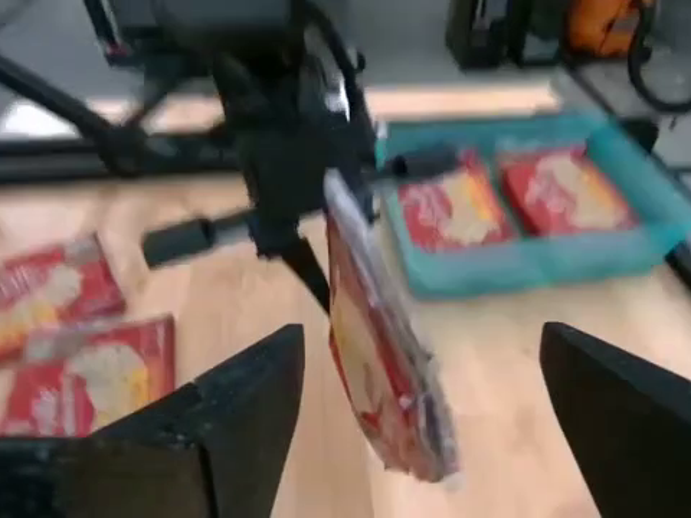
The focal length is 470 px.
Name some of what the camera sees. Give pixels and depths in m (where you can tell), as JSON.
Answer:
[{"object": "bag", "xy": [382, 346]}, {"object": "basket", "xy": [634, 236], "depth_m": 0.365}]

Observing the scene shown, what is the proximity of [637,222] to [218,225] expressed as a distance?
1.227 ft

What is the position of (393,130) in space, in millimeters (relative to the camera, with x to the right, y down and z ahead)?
(51, -133, 476)

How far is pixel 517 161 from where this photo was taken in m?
0.484

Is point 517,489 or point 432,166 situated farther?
point 517,489

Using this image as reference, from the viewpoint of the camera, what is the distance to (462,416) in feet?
1.056

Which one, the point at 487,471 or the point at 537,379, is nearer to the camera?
the point at 487,471

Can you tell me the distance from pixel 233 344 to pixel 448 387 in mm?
169

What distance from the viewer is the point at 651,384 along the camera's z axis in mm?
69

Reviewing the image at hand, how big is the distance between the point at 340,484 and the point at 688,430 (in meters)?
0.269

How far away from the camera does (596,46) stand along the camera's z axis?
7.980 feet

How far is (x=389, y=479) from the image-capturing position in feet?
0.966

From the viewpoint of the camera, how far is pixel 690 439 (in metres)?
0.059

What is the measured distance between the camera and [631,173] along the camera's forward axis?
0.436m

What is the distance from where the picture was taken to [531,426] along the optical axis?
314mm

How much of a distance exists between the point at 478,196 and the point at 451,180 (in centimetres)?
3.2

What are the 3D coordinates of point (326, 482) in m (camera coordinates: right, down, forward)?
(-0.012, 0.142, 0.295)
